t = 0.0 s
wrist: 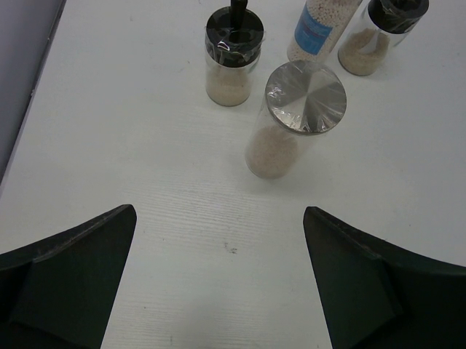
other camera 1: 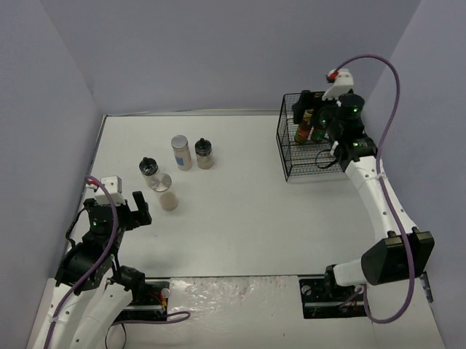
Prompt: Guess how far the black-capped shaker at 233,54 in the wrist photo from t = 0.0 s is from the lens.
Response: roughly 11 inches

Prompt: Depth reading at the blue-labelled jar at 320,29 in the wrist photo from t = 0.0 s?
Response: roughly 13 inches

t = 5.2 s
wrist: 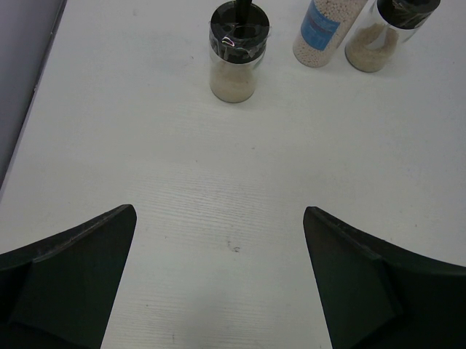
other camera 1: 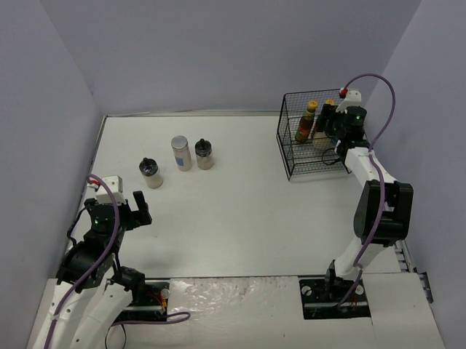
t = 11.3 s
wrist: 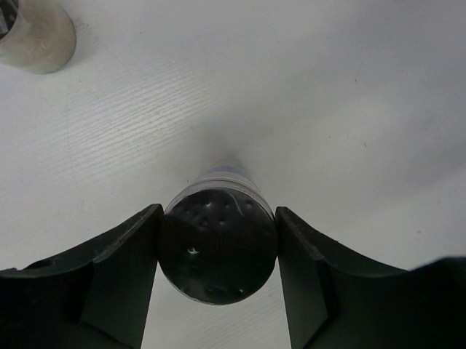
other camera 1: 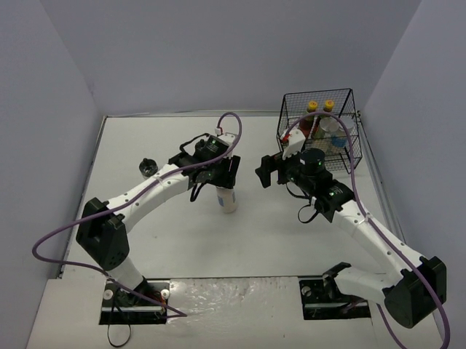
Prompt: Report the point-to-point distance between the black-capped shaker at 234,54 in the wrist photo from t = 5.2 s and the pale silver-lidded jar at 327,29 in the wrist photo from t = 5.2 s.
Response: roughly 5 inches

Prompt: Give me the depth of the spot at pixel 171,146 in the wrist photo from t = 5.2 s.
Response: roughly 14 inches

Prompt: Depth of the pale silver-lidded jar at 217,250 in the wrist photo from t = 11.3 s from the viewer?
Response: roughly 5 inches

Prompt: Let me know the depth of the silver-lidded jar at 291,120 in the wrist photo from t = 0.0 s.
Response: roughly 9 inches

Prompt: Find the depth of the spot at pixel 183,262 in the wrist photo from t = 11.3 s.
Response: roughly 5 inches

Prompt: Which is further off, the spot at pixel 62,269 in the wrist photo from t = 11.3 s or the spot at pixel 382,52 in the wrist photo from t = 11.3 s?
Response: the spot at pixel 382,52 in the wrist photo from t = 11.3 s

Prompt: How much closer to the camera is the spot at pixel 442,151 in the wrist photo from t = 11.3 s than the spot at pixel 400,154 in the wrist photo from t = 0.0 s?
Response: 3 inches

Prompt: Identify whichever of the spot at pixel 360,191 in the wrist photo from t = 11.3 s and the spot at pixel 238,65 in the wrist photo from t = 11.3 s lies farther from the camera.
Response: the spot at pixel 360,191 in the wrist photo from t = 11.3 s

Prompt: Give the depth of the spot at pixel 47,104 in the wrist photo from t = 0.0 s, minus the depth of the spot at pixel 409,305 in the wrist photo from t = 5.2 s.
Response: 12 inches

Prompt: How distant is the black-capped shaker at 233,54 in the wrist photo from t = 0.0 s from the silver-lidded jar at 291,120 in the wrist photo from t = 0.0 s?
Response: roughly 5 inches

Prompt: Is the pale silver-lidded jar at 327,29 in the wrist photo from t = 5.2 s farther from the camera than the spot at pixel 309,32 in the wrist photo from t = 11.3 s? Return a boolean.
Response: true

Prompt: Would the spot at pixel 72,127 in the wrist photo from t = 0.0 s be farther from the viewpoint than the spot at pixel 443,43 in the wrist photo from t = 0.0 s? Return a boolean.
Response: false

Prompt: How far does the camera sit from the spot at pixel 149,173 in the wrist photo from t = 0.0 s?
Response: roughly 14 inches

